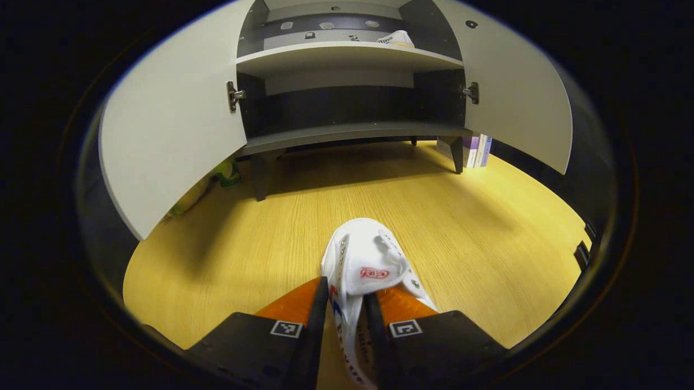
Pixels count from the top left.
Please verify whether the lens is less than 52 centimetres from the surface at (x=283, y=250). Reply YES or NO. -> YES
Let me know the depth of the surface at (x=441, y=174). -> about 38.1 centimetres
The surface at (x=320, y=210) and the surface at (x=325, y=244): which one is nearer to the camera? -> the surface at (x=325, y=244)
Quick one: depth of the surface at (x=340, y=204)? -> about 31.3 centimetres
